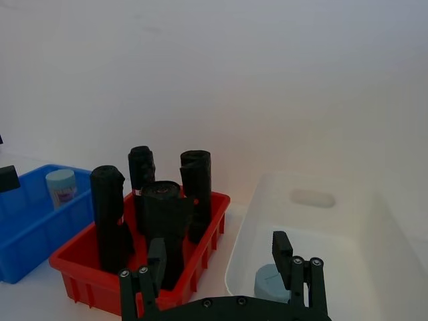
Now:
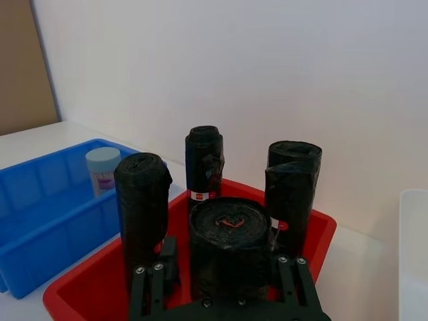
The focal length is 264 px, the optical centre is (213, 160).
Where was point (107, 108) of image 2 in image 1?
[48, 137]
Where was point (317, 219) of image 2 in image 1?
[219, 197]
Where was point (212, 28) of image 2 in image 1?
[138, 76]
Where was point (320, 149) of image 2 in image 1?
[209, 153]
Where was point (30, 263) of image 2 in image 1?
[22, 255]
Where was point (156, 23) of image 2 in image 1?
[92, 70]
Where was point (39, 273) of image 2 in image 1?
[27, 263]
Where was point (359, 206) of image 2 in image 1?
[250, 189]
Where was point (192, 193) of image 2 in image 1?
[136, 191]
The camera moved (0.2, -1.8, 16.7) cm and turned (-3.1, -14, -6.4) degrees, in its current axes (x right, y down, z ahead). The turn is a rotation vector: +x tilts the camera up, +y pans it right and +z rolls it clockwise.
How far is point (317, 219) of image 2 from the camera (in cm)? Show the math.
Match in image 1: (219, 197)
Lens distortion: small
Without the rotation = (219, 197) rotated by (3.1, 14, 6.4) degrees = (281, 188)
Parallax in x = 281 − 317 = -36 px
Pixels from centre = 281 − 213 = 68 px
Depth = (focal length × move right − pixels from centre × move ahead) / parallax = (264 × 0.2 − 68 × 16.7) / (-36) = (52.8 − 1135.6) / (-36) = -1082.8 / (-36) = 30.1 cm
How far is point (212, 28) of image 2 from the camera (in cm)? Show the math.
Match in image 1: (138, 76)
Lens distortion: small
Without the rotation = (138, 76) rotated by (3.1, 14, 6.4) degrees = (214, 59)
Parallax in y = 59 − 28 = 31 px
Pixels from centre = 59 − 160 = -101 px
Depth = (focal length × move down − pixels from centre × move ahead) / parallax = (264 × (-1.8) − (-101) × 16.7) / 31 = (-475.2 − (-1686.7)) / 31 = 1211.5 / 31 = 39.1 cm
